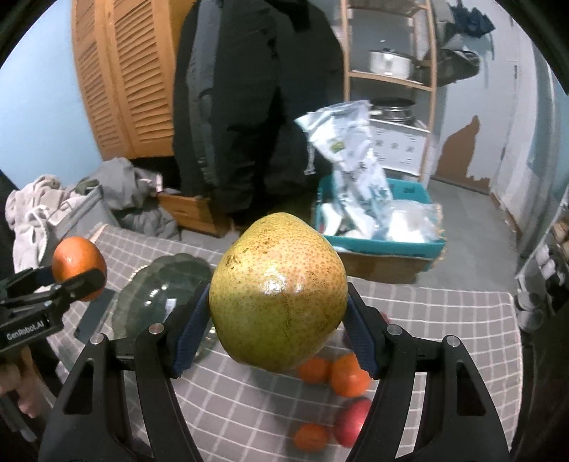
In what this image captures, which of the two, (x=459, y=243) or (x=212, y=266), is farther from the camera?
(x=459, y=243)

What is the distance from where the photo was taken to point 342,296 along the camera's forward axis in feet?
0.295

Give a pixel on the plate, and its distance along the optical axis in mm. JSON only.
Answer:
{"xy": [159, 291], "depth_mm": 404}

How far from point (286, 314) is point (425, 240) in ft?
1.753

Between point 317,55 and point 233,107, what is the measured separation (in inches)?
12.56

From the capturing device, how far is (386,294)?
33.6 centimetres

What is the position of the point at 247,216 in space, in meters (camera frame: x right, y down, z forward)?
(-0.114, -0.055, 0.907)

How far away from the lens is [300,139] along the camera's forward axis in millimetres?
535

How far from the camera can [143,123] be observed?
69.2cm

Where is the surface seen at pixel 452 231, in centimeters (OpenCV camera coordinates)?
(98.5, 0.6, 92.5)

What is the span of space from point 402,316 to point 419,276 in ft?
1.980

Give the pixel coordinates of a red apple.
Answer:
(352,419)

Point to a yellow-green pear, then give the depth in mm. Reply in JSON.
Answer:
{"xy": [277, 291], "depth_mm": 77}

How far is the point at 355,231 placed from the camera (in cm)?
53.5

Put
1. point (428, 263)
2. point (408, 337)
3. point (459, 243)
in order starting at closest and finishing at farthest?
point (408, 337) < point (428, 263) < point (459, 243)

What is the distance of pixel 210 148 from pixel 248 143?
0.398ft

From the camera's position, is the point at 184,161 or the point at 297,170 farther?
the point at 184,161

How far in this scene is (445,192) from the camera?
1179 millimetres

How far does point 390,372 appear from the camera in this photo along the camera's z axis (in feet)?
0.164

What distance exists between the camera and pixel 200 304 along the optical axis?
3.57 inches
